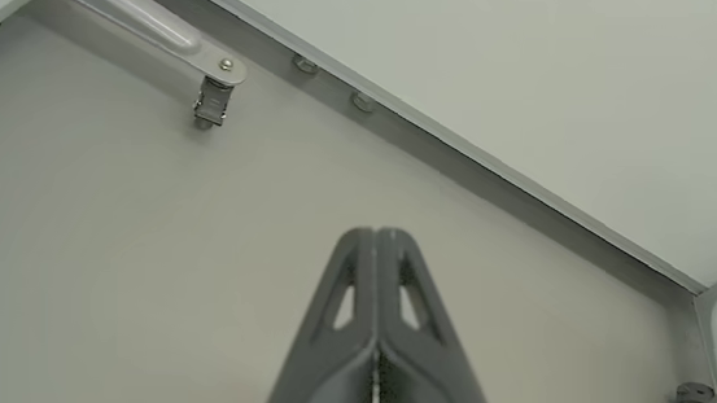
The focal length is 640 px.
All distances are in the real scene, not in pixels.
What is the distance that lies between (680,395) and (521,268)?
0.944 feet

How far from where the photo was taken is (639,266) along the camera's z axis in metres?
1.06

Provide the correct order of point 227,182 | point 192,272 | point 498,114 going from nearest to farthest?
point 192,272 → point 227,182 → point 498,114

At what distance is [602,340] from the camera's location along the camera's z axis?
0.88 m

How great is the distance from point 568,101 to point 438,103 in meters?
0.17

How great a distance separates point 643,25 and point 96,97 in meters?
0.64

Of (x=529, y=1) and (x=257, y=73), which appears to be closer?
(x=529, y=1)

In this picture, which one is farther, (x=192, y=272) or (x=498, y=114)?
(x=498, y=114)

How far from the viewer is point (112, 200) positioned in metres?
0.66

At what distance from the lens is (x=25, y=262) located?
22.47 inches

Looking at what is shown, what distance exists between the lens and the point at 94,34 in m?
0.81

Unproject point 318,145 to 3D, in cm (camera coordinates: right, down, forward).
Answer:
(-5.2, -7.5, 87.0)

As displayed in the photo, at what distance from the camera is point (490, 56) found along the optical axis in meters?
0.81

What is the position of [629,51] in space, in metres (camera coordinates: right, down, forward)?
(0.325, -0.179, 0.767)

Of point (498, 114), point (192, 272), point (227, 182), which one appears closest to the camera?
point (192, 272)

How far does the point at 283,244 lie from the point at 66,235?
23.1 cm

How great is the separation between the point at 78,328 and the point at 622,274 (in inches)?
32.61

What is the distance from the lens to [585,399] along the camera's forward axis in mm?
792

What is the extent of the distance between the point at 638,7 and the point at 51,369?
2.355 ft

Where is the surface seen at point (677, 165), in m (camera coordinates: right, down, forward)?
(0.426, -0.048, 0.840)

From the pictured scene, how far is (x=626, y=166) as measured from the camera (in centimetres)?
86.0

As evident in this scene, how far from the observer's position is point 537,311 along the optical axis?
0.86 metres

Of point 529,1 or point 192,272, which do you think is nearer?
point 192,272
